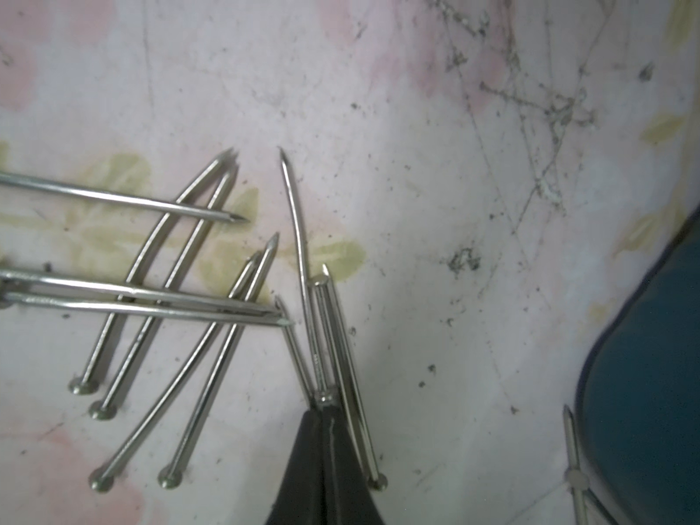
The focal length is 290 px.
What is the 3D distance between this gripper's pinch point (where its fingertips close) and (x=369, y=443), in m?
0.023

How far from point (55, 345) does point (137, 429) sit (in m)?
0.032

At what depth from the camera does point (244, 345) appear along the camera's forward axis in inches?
3.51

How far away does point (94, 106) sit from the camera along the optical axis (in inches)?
2.78

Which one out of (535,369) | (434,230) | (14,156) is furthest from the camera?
(535,369)

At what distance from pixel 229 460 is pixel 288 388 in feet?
0.091

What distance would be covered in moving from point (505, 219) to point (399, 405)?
76mm

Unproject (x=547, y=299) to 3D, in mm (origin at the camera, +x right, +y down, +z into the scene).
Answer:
(79, 14, 129)

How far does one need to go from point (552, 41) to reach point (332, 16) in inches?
3.40

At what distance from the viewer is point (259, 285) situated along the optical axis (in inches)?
3.51

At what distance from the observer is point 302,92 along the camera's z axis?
3.49 inches

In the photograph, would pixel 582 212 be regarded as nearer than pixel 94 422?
No

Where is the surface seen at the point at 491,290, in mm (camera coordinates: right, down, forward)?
(53, 10, 119)

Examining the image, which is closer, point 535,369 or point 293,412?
point 293,412

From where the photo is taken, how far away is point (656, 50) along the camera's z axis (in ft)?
0.447

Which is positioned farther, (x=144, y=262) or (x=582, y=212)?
(x=582, y=212)

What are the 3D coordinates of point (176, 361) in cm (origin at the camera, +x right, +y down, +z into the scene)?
(-5.2, 2.8, 8.3)

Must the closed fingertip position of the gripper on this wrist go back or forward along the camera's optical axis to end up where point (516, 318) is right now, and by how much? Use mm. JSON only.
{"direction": "forward", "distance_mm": 29}

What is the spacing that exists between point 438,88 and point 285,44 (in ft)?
0.174

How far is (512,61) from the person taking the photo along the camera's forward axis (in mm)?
113

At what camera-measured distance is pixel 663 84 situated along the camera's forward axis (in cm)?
13.9

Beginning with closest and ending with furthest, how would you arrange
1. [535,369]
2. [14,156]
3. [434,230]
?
[14,156] < [434,230] < [535,369]

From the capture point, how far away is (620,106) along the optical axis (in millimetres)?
132

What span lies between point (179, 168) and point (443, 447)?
0.426ft

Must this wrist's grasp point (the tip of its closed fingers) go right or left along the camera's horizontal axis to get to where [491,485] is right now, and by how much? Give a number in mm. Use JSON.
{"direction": "right", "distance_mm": 66}

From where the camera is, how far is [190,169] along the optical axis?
0.262 feet

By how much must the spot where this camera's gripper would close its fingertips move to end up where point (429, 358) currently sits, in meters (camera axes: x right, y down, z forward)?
(0.038, -0.016, 0.017)
